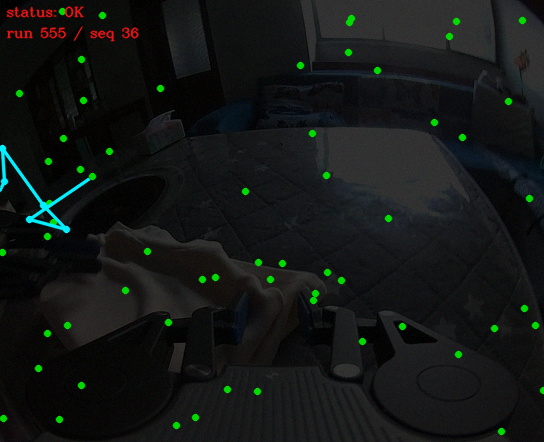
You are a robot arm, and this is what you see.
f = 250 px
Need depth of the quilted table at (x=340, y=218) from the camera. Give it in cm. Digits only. 27.2
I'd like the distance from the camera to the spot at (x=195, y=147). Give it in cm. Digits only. 55.6
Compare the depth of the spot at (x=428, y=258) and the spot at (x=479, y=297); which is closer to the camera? spot at (x=479, y=297)
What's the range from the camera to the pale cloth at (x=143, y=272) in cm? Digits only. 18.8
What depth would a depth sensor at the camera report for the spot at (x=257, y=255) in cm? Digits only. 24.1
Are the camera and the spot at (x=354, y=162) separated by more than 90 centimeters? No
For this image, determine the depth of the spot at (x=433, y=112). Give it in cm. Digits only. 135.5
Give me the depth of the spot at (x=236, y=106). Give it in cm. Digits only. 158.5
